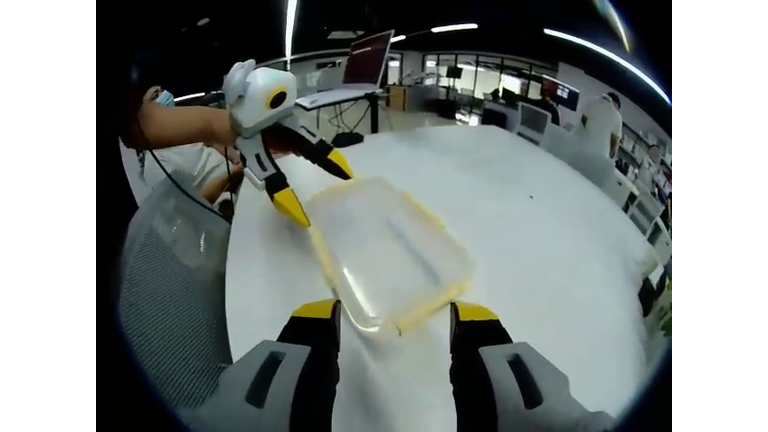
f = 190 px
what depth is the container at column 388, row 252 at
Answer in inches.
approx. 8.5 inches
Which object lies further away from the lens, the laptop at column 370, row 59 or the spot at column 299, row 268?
the laptop at column 370, row 59
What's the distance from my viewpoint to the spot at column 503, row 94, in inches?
approx. 130.2 inches
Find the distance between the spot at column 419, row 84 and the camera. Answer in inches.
approx. 165.4 inches
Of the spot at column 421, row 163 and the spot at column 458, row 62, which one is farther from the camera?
the spot at column 458, row 62
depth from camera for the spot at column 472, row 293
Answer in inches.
approx. 7.6 inches
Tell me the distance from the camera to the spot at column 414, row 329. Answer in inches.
approx. 6.5 inches
